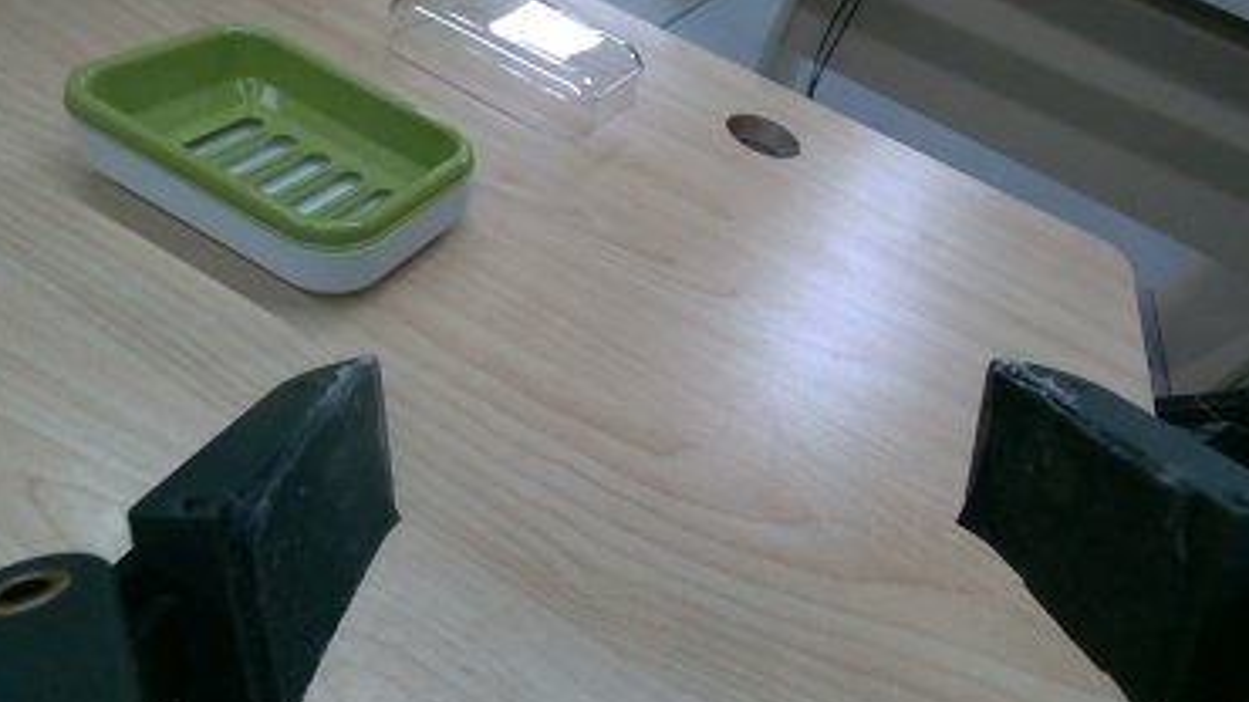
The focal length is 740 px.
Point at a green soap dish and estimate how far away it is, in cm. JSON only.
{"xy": [231, 126], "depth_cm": 30.4}
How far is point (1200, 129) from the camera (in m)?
1.300
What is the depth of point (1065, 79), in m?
1.325
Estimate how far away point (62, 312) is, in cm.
23.4
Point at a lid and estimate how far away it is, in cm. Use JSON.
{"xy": [491, 38], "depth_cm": 39.4}
